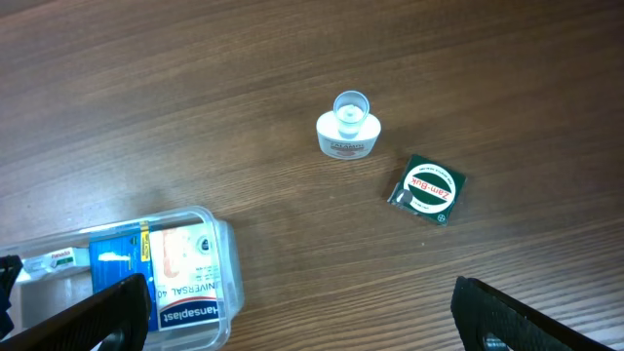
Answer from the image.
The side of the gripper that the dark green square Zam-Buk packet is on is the right.
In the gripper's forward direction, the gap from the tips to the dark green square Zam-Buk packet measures 0.244 metres.
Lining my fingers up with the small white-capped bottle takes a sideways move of 0.033 metres to the right.
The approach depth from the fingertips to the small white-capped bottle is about 0.206 metres.
